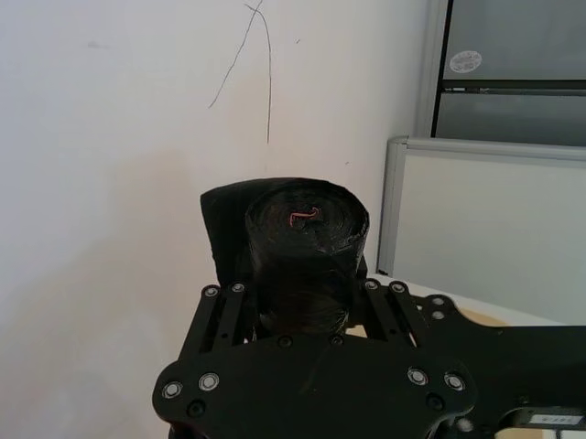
Which of these is closer to the viewer: pixel 112,26 or pixel 403,156? In the comparison between pixel 112,26 and pixel 403,156, the closer to the camera is pixel 112,26.
Measure the straight-line distance from pixel 112,26 to pixel 403,156. As the crow flies, pixel 112,26 to pixel 403,156 is 617 mm.
In terms of distance from the camera, by what margin does pixel 450,326 exceed pixel 392,408? The depth of pixel 450,326 minus the depth of pixel 392,408 comes out to 92 mm.
I need to know which of pixel 270,151 and pixel 555,206 is farther from the camera. Out of pixel 270,151 and pixel 555,206, the one further from the camera is pixel 555,206.
